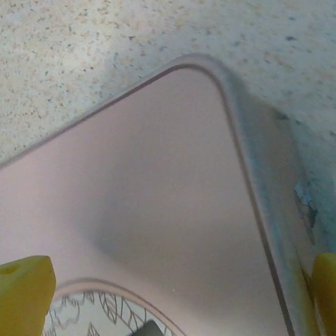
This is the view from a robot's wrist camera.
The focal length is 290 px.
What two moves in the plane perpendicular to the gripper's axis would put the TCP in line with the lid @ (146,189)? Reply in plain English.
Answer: Translate 1.3 centimetres to the left and 1.4 centimetres up.
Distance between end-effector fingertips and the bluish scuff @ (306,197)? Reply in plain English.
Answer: About 7.7 centimetres from the bluish scuff @ (306,197).
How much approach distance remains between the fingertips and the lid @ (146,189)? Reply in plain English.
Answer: Estimated 2.6 centimetres.
